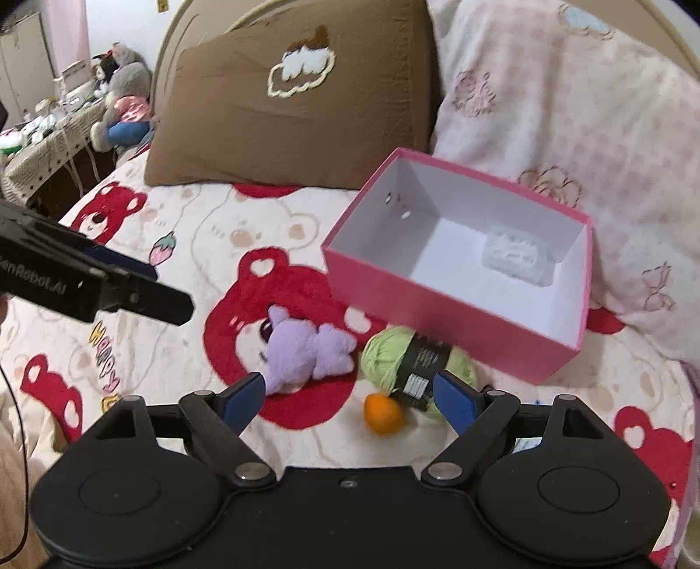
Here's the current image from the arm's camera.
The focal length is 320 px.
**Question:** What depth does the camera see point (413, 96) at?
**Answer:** ~40.3 centimetres

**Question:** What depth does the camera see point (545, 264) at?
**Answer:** ~39.2 centimetres

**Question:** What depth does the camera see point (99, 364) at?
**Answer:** ~38.5 centimetres

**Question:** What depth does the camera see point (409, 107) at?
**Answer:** ~41.2 centimetres

